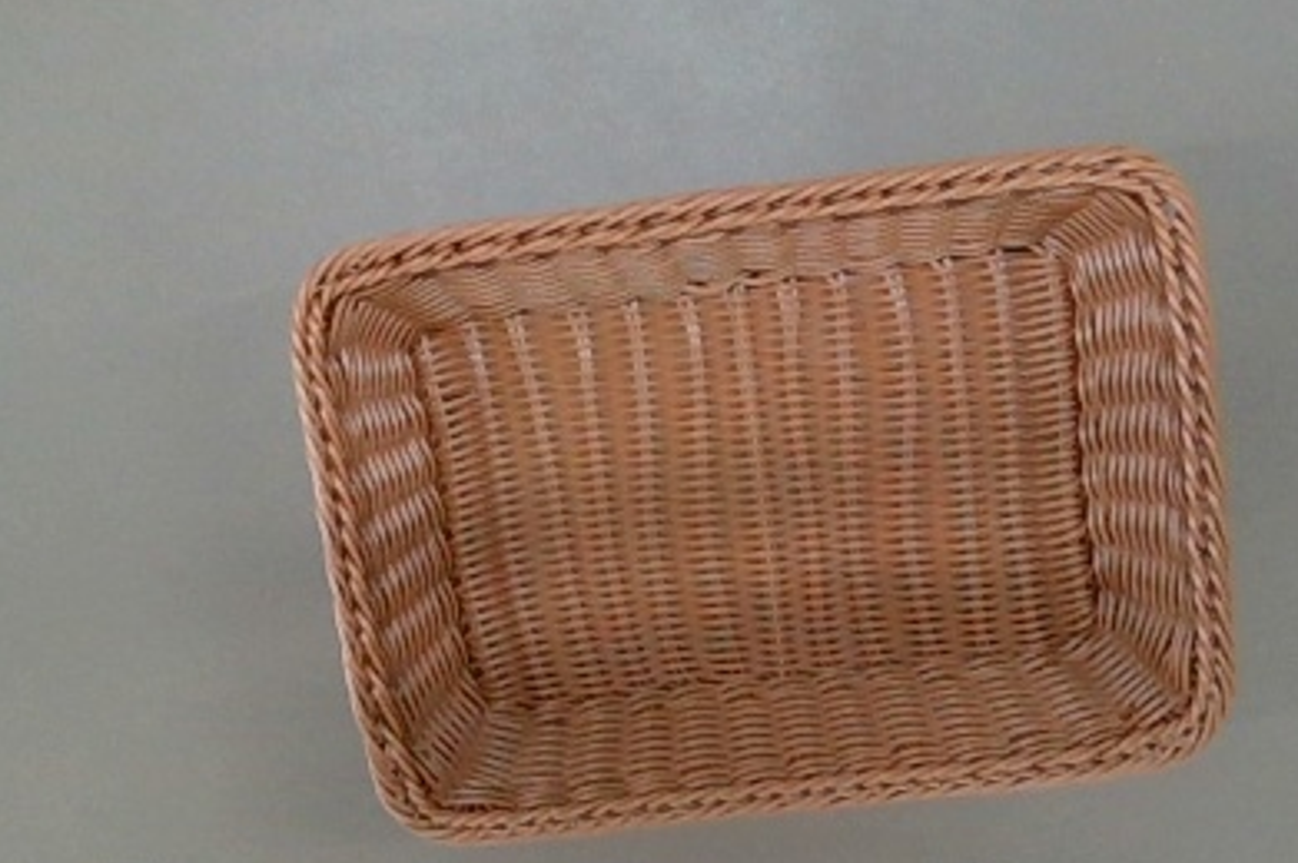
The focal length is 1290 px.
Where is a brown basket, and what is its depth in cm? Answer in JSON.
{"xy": [781, 499], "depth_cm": 55.8}
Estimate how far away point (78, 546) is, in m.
0.577
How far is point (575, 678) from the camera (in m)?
0.571
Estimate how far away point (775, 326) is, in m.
0.548
